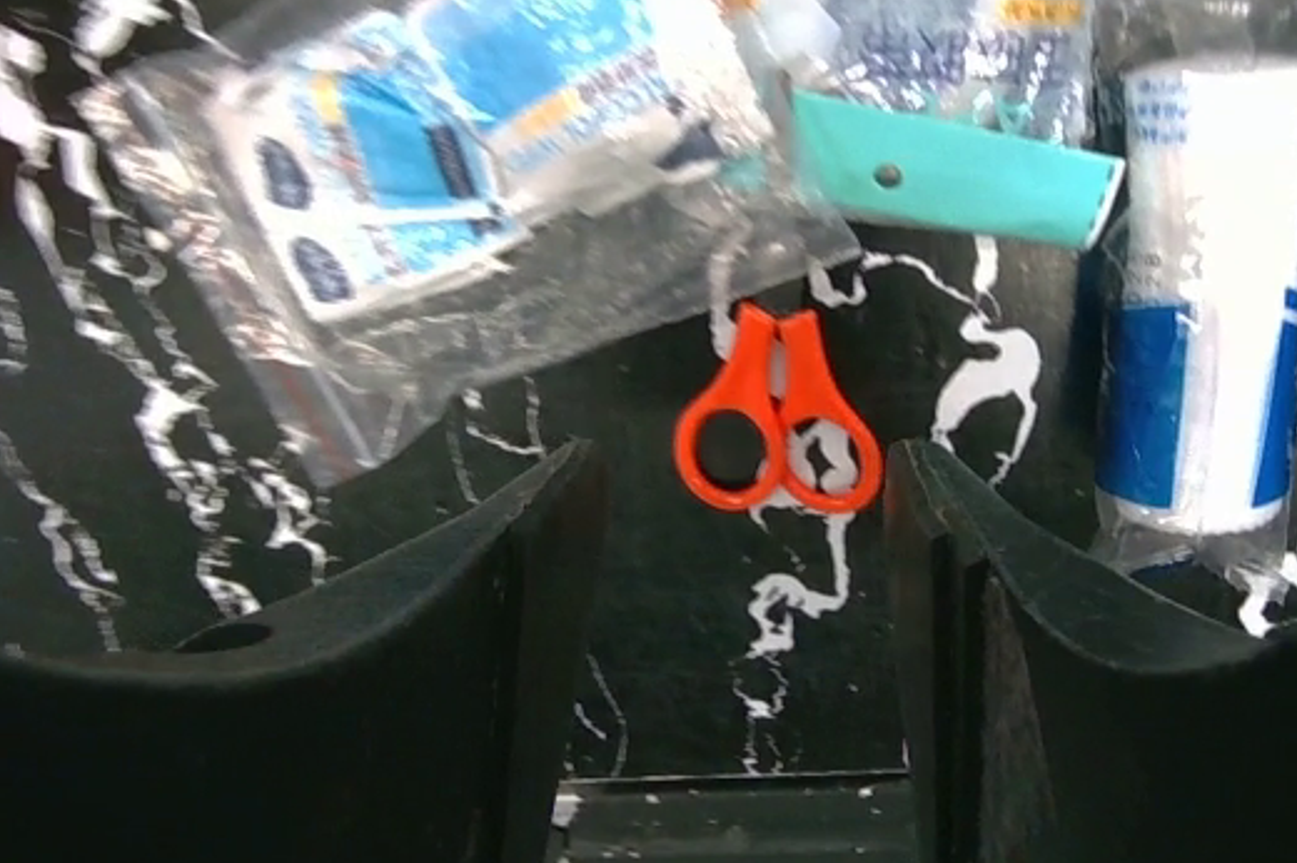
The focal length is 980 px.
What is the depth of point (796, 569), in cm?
21.6
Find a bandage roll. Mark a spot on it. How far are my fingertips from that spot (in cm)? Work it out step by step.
Where the fingertips would meet: at (743, 459), depth ≈ 14.9 cm
Bandage roll: at (1208, 327), depth ≈ 16.0 cm
Ahead = object depth − fingertip depth = 16.0 − 14.9 = 1.1 cm
Right of the fingertips ≈ 7.5 cm
Down from the fingertips ≈ -2.0 cm
Distance = √(ahead² + right² + down²) = √(1.1² + 7.5² + (-2.0)²) = 7.8 cm
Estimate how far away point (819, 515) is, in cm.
21.1
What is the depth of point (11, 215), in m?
0.205
